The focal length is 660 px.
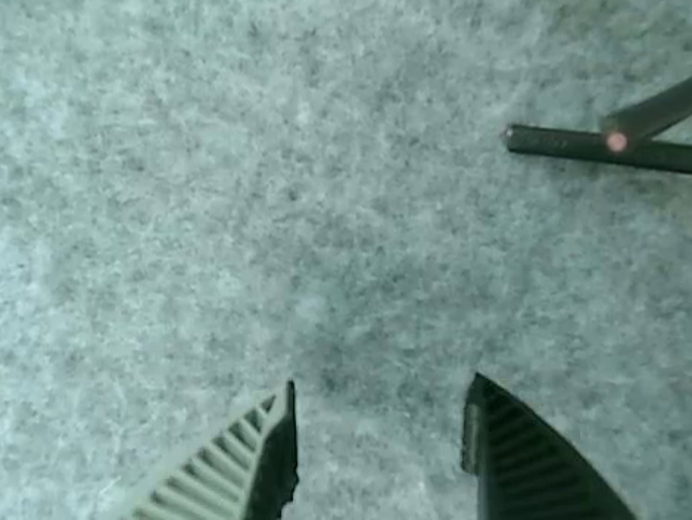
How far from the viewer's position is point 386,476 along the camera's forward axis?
139 millimetres

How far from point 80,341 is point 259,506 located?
62 millimetres

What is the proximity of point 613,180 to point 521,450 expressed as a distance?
0.200 ft

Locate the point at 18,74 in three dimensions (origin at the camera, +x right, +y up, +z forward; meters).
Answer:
(-0.062, 0.035, 0.131)

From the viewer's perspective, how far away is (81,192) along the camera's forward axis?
13.3cm

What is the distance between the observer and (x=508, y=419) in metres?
0.109

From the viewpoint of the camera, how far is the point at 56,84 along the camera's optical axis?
5.15 inches

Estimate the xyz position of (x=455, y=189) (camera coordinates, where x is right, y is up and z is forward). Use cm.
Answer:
(2.2, 1.4, 13.2)

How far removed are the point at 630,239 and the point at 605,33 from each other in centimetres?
4.0

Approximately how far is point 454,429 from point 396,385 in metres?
0.016

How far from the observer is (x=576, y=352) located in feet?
0.446

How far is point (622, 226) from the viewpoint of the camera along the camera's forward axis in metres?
0.133

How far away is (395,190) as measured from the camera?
5.22 inches

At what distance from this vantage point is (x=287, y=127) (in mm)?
131

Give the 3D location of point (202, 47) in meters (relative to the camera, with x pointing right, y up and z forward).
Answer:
(-0.027, 0.040, 0.130)

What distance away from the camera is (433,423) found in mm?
138

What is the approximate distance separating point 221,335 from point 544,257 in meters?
0.068
